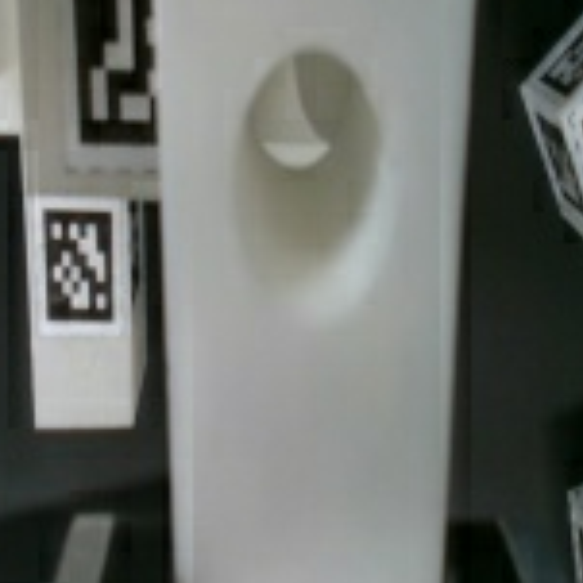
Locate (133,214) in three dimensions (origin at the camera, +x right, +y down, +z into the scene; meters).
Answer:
(-0.049, -0.014, 0.188)

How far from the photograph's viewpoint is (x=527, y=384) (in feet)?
0.74

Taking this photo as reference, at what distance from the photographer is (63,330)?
185 mm

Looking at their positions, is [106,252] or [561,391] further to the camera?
[561,391]

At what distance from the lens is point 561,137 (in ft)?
0.60

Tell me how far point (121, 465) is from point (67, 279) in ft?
0.19

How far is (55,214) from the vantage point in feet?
0.58

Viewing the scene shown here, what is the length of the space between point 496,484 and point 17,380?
177mm

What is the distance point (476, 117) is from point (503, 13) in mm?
21

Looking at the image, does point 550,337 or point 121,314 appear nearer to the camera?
point 121,314

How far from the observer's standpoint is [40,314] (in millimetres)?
182

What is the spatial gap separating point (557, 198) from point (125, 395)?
0.15 m

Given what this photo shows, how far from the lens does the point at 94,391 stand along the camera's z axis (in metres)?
0.19

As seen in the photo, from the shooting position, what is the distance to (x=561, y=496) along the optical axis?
235mm

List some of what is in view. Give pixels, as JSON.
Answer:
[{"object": "held slab", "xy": [306, 276]}]

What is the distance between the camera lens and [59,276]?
0.18 m

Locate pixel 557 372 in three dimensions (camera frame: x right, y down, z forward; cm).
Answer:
(9.5, 1.6, 22.5)
